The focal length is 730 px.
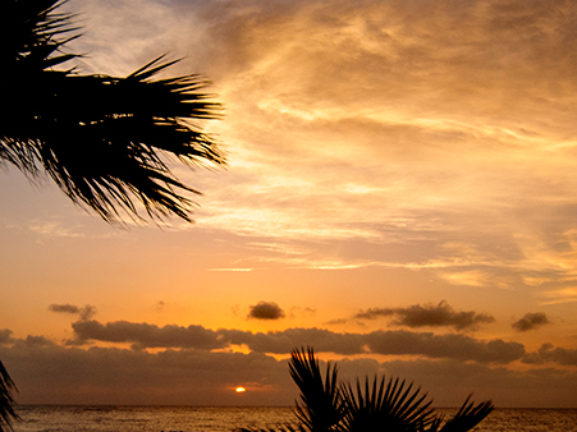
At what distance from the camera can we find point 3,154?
5793 millimetres

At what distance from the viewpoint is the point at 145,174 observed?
6.03 meters

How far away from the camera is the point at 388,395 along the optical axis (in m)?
5.04

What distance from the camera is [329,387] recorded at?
5.11m

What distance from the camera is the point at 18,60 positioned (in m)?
5.40

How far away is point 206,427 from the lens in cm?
7763

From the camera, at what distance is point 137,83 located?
581 cm

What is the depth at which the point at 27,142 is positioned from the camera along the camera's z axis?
224 inches
